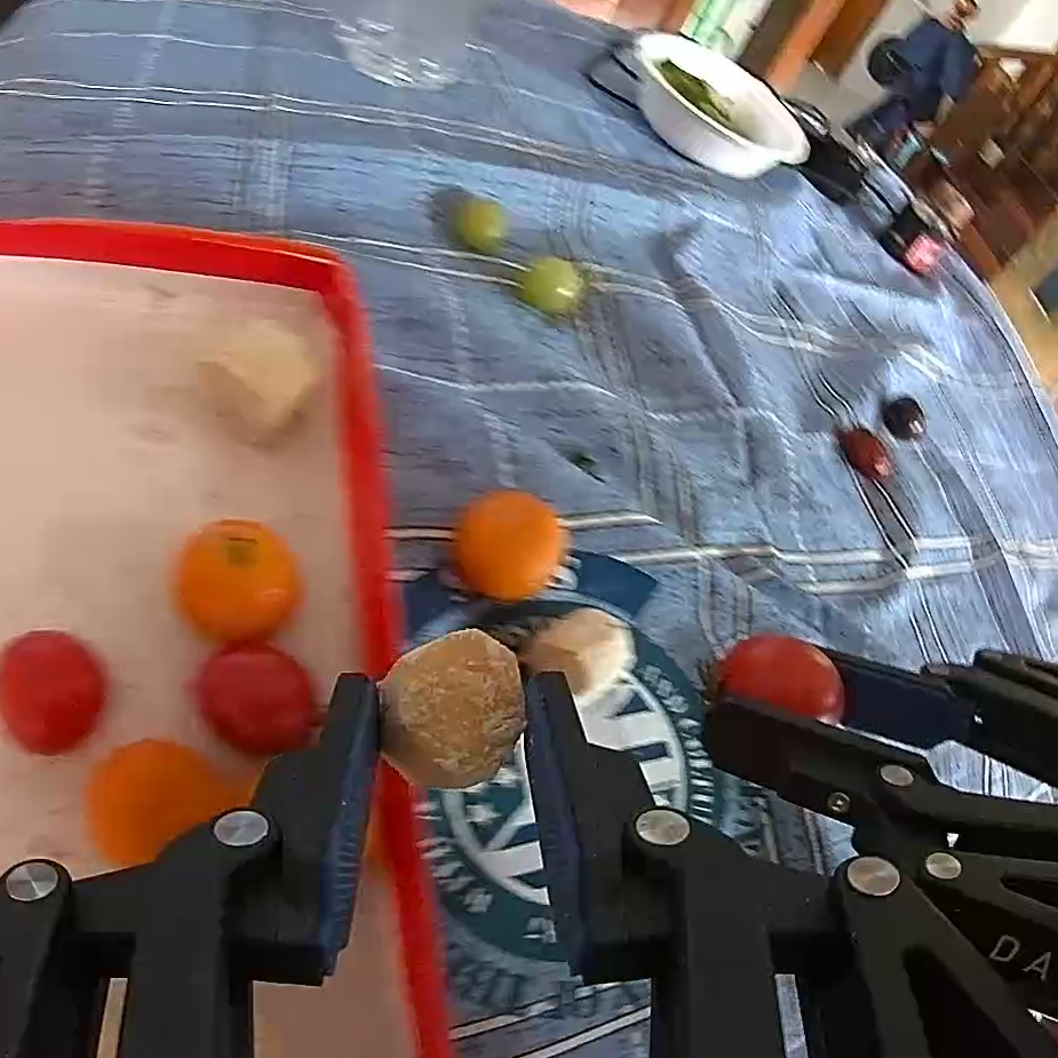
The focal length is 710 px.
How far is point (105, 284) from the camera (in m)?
0.24
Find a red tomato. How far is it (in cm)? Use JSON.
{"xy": [48, 687], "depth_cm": 14.9}
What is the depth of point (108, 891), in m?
0.07
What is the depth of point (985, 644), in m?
0.30
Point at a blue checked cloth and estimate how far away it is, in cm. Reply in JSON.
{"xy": [741, 326], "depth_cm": 34.6}
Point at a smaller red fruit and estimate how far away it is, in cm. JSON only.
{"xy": [785, 671], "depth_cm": 14.9}
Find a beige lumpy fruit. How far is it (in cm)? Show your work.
Position in the image: (448, 692)
Opposite edges: (450, 634), (456, 787)
Size in pixels = sqrt((456 - 450)^2 + (787 - 634)^2) = 153 px
Actual size: about 2.7 cm
Depth = focal length * actual size / size in pixels = 710 * 2.7 / 153 = 12.5 cm
